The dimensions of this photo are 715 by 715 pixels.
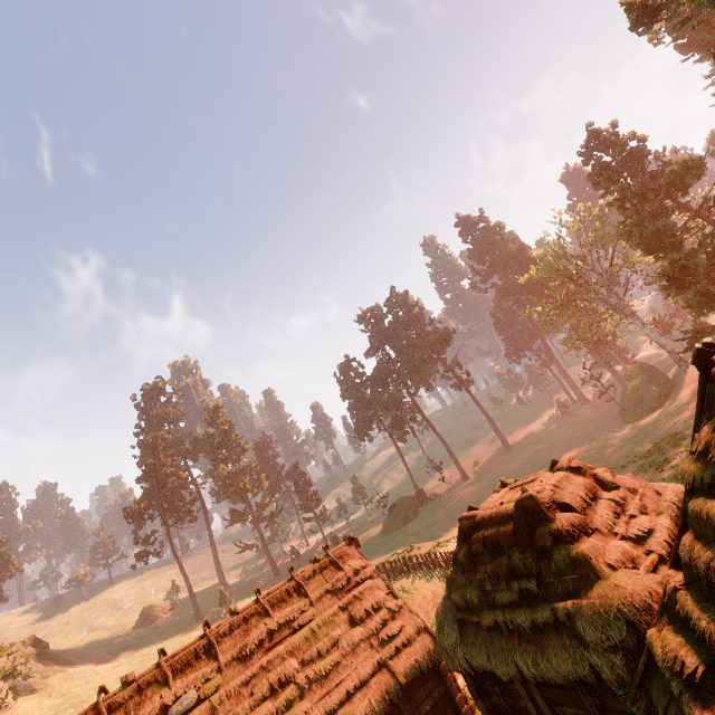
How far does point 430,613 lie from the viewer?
24453mm

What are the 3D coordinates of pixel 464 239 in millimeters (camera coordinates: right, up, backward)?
(22551, 24912, -75562)

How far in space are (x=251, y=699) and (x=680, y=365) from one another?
49353 mm

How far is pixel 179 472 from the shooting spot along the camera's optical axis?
5994 cm

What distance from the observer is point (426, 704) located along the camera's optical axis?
13.2m

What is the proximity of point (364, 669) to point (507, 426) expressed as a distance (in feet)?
241

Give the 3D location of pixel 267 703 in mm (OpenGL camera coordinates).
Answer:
(-3158, -12143, -12555)

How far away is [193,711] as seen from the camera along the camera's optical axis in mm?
12461

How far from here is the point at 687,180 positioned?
29.4m

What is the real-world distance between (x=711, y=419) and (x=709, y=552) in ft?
7.47

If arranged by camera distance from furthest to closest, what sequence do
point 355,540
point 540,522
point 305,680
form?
point 355,540 → point 305,680 → point 540,522

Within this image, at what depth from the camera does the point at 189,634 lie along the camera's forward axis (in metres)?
48.8

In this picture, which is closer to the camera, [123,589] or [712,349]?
[712,349]

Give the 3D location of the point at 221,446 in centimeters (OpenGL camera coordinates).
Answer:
(-2508, -1641, -6606)

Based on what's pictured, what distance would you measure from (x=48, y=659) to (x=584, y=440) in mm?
70815

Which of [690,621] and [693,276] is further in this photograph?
[693,276]

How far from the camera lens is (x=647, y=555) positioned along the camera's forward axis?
8578 millimetres

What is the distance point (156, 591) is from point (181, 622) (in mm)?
24239

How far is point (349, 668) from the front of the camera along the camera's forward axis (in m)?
13.4

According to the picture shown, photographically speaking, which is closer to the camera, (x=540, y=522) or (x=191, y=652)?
(x=540, y=522)

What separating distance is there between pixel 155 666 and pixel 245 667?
3.50 metres

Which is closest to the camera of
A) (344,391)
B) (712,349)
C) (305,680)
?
(712,349)

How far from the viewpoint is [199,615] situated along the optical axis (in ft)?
173
